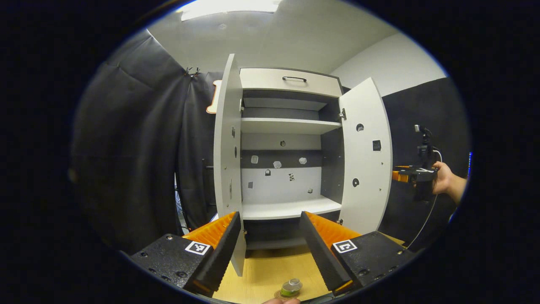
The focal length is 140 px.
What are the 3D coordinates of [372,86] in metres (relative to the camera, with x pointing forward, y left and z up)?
(0.314, -0.366, 0.273)

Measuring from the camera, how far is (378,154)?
335 millimetres

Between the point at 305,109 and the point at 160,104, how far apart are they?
0.891m

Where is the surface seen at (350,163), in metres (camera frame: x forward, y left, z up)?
(0.497, -0.345, -0.045)

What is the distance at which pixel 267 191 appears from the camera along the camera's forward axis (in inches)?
29.64

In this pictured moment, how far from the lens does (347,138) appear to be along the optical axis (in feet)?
1.697

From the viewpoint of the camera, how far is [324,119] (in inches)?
28.83

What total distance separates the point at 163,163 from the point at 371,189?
96.7cm

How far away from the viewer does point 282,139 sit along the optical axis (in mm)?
788

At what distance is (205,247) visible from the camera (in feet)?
0.202

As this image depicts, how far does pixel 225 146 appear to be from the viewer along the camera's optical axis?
0.914 feet

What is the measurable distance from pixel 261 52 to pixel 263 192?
2314mm

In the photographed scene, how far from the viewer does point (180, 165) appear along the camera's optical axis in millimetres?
724

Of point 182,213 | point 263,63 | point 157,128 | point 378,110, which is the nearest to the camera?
point 378,110

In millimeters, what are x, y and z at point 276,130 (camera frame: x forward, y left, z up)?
(707, -40, 145)

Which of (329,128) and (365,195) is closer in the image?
(365,195)

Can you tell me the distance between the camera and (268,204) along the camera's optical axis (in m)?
0.683

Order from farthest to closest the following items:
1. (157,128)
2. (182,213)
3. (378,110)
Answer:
(182,213) → (157,128) → (378,110)

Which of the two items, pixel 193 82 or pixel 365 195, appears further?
pixel 193 82

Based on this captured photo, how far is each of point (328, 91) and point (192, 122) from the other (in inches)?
33.32

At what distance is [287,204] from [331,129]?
20.18 inches

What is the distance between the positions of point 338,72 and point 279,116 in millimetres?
2176

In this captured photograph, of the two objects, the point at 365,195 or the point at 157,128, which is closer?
the point at 365,195
